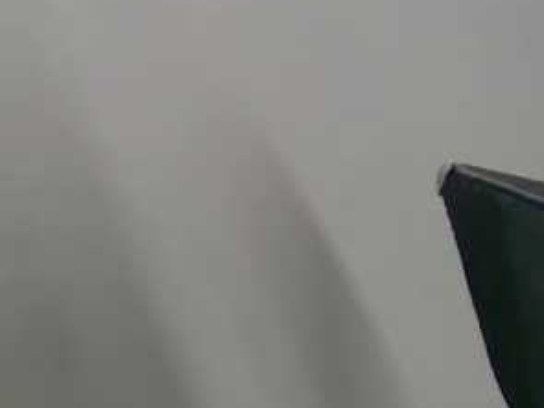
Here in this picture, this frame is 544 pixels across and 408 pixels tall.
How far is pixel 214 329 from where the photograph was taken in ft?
0.438

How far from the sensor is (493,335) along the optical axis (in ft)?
0.309

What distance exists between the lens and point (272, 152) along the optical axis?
156 millimetres

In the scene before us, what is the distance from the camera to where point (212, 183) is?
0.149 meters

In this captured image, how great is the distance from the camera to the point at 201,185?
148 millimetres

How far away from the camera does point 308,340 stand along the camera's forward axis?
13.8cm

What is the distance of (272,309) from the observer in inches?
5.47

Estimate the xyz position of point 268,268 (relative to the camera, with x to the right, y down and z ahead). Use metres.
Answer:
(-0.001, 0.012, 0.143)

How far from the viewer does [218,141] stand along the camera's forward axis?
0.505 feet

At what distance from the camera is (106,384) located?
0.400ft
